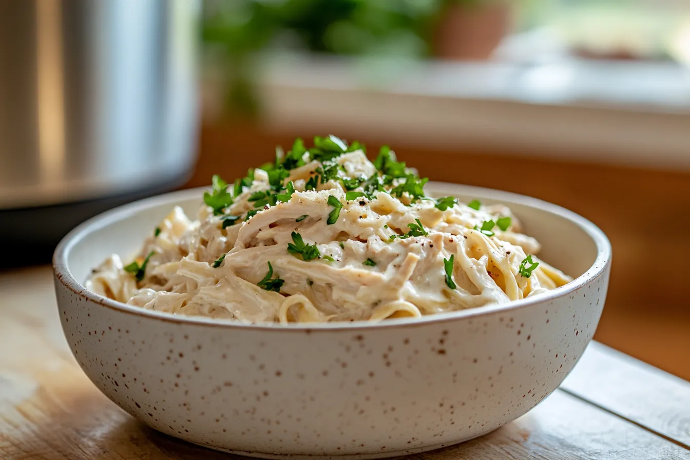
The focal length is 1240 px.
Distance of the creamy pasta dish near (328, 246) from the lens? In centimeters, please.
38.1 cm
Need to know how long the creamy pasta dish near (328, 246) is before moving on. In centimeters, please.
14.1 cm
